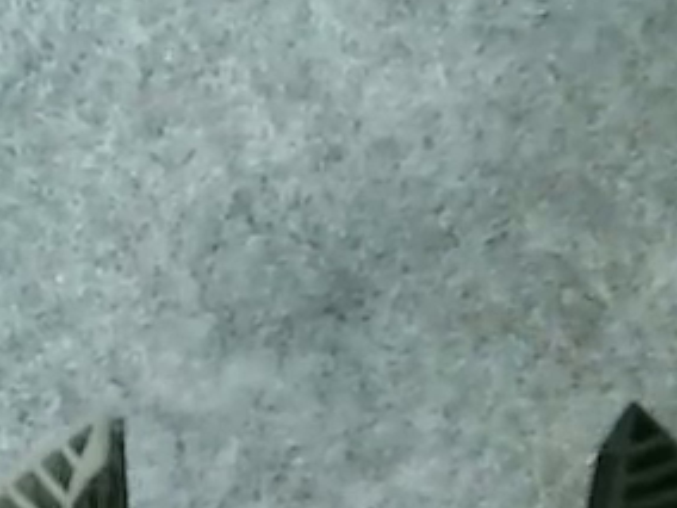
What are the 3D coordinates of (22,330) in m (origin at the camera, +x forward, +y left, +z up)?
(0.166, 0.050, -0.012)

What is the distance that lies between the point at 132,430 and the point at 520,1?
0.09 m

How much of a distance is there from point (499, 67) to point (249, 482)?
80 millimetres

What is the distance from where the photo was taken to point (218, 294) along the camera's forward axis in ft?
0.57

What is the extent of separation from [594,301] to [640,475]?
8.9 centimetres

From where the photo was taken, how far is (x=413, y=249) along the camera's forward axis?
0.18 metres

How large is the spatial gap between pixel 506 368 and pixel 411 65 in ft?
0.18

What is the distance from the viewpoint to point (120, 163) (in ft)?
0.54

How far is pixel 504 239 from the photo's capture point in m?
0.18

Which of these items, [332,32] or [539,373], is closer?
[332,32]

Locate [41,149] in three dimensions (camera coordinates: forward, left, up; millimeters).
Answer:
(160, 45, 16)

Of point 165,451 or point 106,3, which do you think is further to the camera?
point 165,451

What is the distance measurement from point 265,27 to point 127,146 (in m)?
0.03

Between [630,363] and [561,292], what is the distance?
0.02m

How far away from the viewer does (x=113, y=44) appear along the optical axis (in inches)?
6.23

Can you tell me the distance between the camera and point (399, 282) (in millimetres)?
180

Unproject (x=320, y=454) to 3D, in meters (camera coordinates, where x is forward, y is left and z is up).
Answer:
(0.185, 0.003, -0.035)

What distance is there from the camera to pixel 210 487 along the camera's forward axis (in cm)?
18.2

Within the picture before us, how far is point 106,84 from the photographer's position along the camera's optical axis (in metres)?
0.16

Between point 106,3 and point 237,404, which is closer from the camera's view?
point 106,3

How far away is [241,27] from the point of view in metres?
0.16
